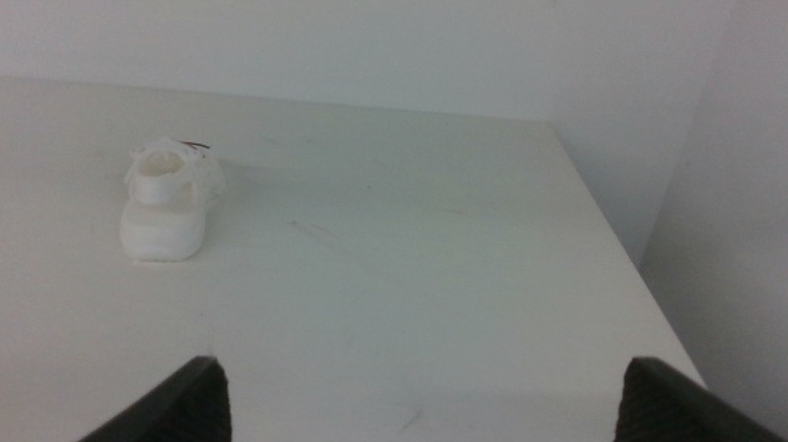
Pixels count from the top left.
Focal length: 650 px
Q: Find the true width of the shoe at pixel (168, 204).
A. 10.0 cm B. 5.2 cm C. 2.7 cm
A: B
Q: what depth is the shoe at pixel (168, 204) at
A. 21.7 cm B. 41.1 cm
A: B
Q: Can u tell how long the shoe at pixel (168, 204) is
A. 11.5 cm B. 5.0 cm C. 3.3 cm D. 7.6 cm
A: D
